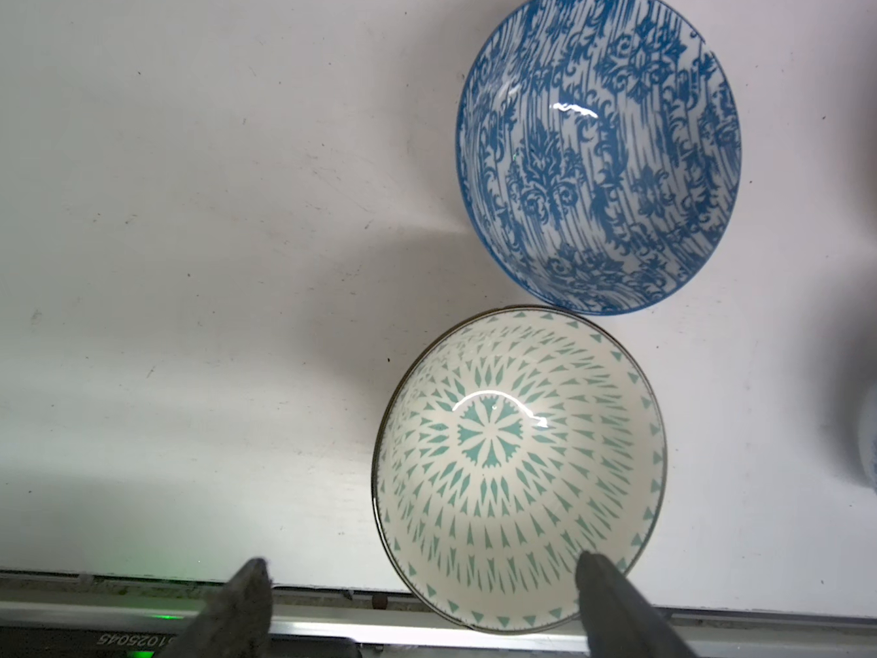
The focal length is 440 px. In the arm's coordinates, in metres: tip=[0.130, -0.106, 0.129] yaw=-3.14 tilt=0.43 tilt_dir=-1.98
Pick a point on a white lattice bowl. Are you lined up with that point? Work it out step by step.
White lattice bowl: at (518, 465)
Where the gripper would land: (397, 457)
Error right in the image ≈ 0.066 m
Error up in the image ≈ -0.023 m
Image right, in the arm's axes = (cos(yaw), sin(yaw)) = (cos(-3.14), sin(-3.14)) = (-1.000, -0.002)
Image up, in the arm's axes = (-sin(yaw), cos(yaw)) = (0.002, -1.000)
Move = error right × image right + error up × image up = 0.066 × (-1.000, -0.002) + (-0.023) × (0.002, -1.000) = (-0.066, 0.023) m
Target = tip + move = (0.130, -0.106) + (-0.066, 0.023) = (0.064, -0.083) m
Length of the move = √((-0.066)² + 0.023²) = 0.070 m
Lined up (within 0.02 m)? 0.070 ≥ 0.02, so no
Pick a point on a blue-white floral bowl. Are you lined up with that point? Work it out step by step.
Blue-white floral bowl: at (600, 144)
Where the gripper would land: (397, 457)
Error right in the image ≈ 0.103 m
Error up in the image ≈ 0.125 m
Image right, in the arm's axes = (cos(yaw), sin(yaw)) = (cos(-3.14), sin(-3.14)) = (-1.000, -0.002)
Image up, in the arm's axes = (-sin(yaw), cos(yaw)) = (0.002, -1.000)
Move = error right × image right + error up × image up = 0.103 × (-1.000, -0.002) + 0.125 × (0.002, -1.000) = (-0.103, -0.125) m
Target = tip + move = (0.130, -0.106) + (-0.103, -0.125) = (0.027, -0.231) m
Length of the move = √((-0.103)² + (-0.125)²) = 0.162 m
Lined up (within 0.02 m)? 0.162 ≥ 0.02, so no
